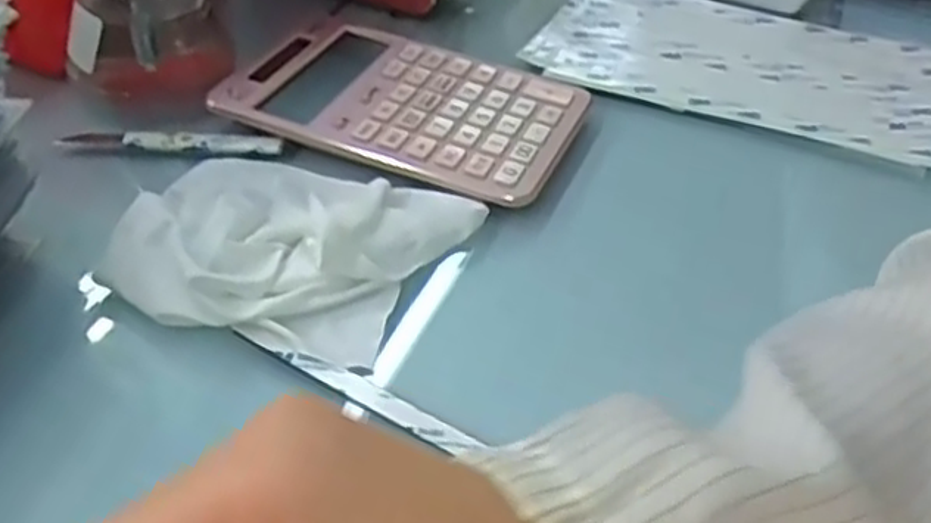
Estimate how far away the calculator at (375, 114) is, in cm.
49.3
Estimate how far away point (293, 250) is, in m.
0.389
